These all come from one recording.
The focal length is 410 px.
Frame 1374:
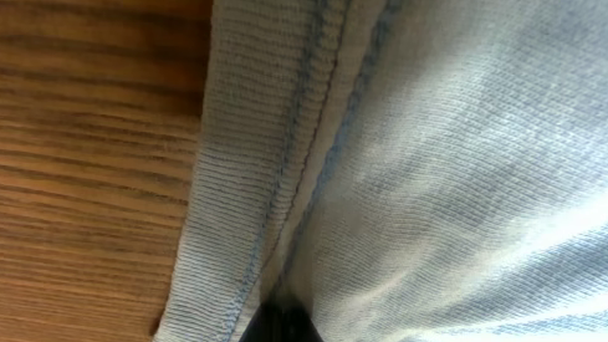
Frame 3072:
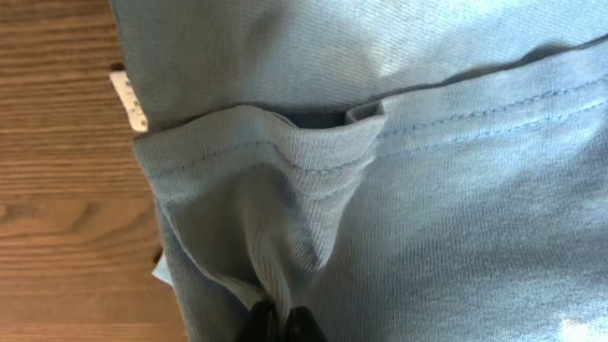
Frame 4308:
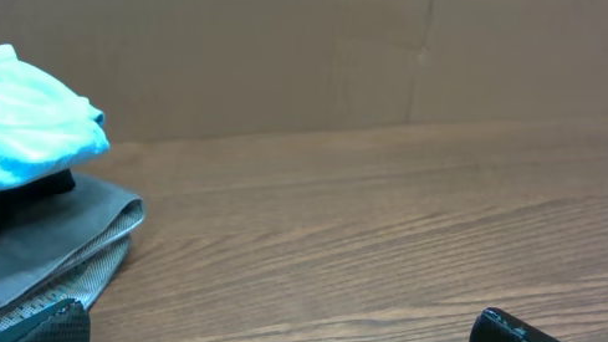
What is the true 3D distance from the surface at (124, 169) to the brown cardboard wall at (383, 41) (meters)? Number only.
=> 0.410
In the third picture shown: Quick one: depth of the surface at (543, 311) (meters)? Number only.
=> 0.334
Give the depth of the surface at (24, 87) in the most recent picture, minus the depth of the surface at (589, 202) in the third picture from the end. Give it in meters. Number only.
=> 0.197
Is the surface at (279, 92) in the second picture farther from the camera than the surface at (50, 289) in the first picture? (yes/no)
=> yes
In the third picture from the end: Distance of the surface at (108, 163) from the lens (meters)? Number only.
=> 0.074
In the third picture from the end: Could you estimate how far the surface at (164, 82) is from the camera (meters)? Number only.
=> 0.063
